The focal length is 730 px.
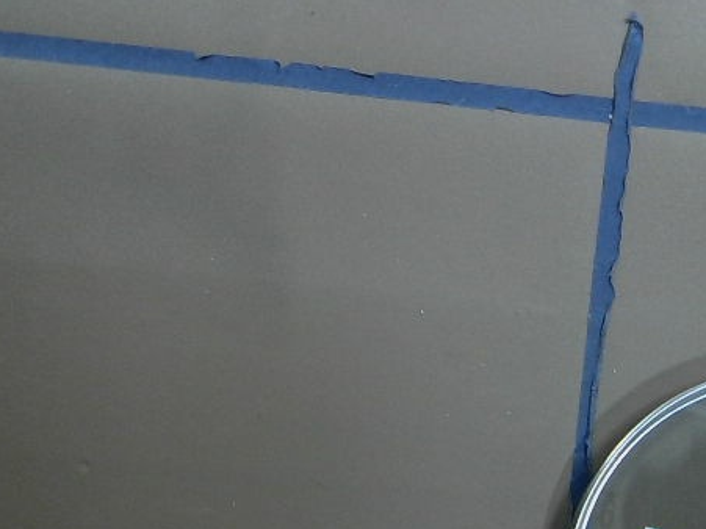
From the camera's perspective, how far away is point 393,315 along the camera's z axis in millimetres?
289

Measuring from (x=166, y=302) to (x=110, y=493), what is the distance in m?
0.08

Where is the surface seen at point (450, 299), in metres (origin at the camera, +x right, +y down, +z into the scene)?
(0.039, 0.014, 0.289)

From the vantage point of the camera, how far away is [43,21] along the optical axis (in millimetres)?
295

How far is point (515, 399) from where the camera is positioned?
0.942ft

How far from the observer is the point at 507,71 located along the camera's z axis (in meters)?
0.29

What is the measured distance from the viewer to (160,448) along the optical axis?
0.29 m

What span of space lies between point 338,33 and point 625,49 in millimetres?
113

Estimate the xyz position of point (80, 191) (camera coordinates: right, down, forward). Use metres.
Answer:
(-0.106, -0.028, 0.293)

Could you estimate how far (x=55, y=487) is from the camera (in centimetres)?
29.0

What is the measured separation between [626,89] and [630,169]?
1.24 inches

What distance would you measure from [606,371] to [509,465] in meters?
0.05

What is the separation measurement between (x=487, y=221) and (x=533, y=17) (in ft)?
0.27

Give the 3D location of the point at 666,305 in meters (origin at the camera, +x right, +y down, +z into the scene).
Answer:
(0.126, 0.017, 0.286)

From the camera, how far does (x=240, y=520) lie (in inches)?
11.35

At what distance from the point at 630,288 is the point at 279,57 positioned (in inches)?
6.56

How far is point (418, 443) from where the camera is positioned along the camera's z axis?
0.29 m

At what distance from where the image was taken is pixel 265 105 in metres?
0.29
